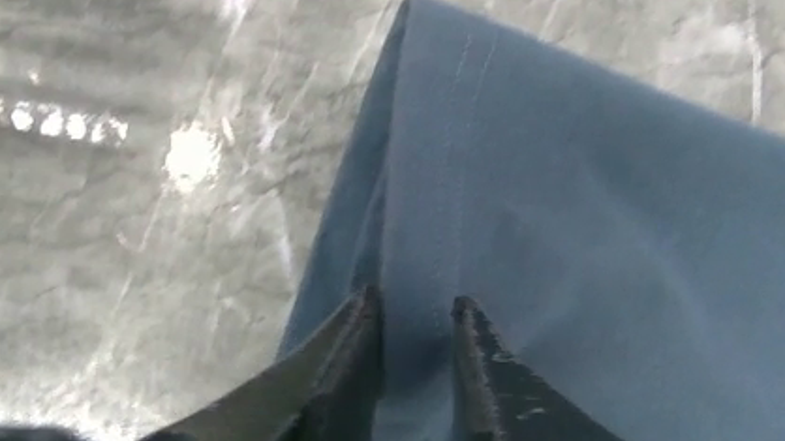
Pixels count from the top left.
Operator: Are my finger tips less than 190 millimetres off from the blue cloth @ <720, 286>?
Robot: yes
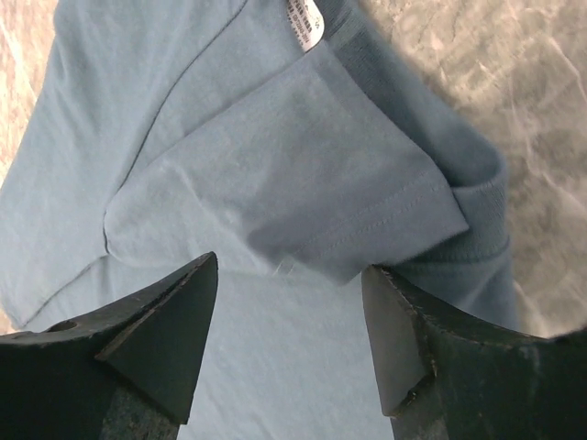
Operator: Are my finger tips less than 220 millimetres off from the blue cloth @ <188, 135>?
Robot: yes
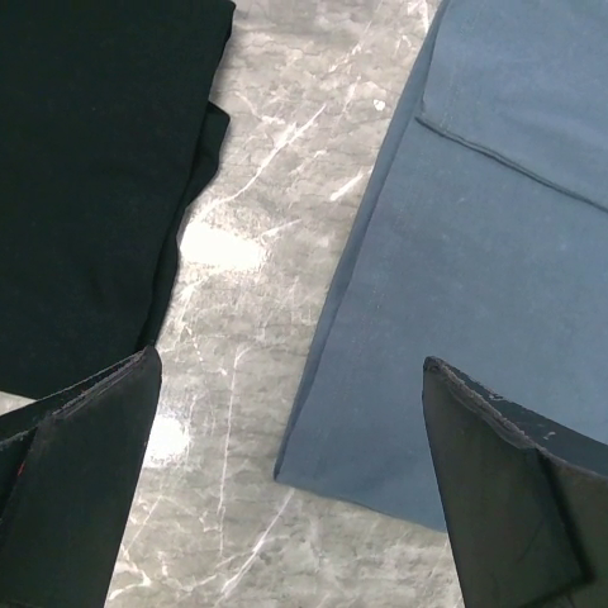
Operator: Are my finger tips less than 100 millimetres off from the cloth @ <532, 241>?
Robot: no
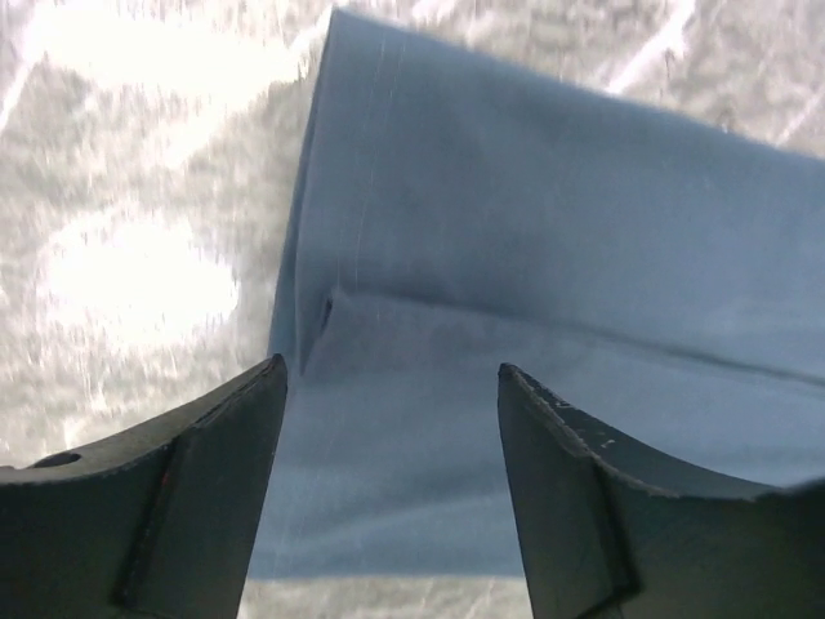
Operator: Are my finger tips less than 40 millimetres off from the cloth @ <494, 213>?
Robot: no
